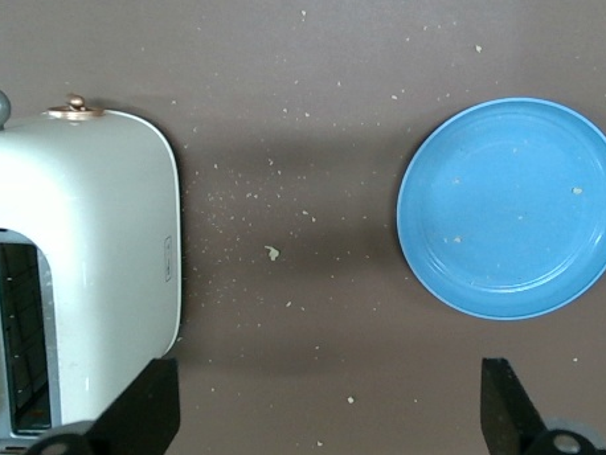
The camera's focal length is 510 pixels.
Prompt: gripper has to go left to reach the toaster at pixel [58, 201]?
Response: yep

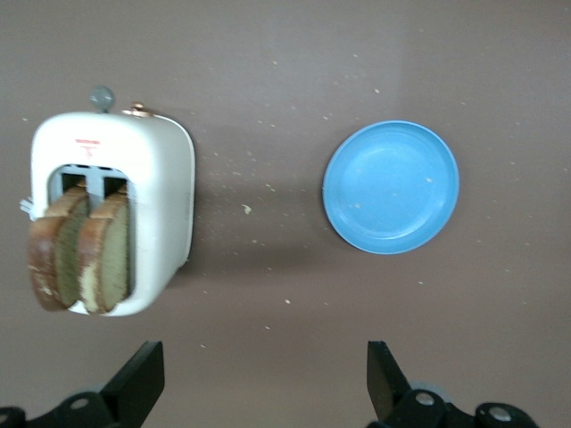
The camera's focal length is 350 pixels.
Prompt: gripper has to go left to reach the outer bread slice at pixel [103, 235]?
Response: yep

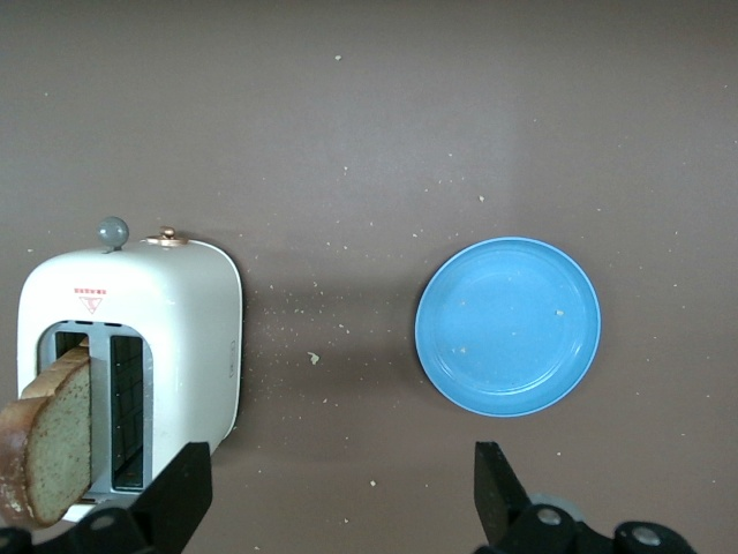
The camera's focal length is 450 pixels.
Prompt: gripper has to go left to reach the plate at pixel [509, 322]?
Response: nope

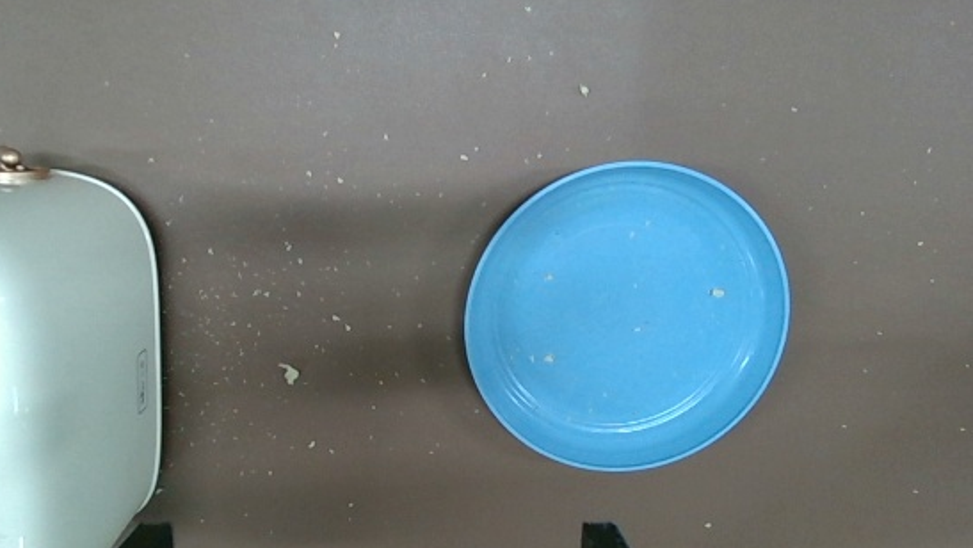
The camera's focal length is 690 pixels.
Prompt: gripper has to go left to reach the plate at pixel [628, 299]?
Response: nope

